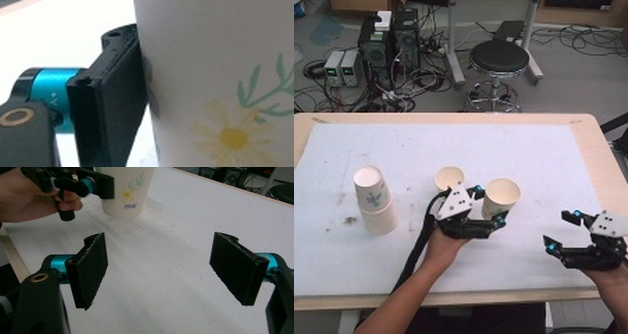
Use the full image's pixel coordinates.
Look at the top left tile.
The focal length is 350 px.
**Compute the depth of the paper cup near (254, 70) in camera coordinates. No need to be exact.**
It's 65 mm away.

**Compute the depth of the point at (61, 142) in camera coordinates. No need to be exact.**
It's 247 mm away.

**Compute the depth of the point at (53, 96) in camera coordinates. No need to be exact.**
It's 85 mm away.

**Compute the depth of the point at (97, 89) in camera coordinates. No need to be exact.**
It's 74 mm away.

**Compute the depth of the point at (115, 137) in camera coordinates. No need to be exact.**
It's 81 mm away.

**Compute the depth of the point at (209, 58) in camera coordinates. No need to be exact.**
It's 67 mm away.

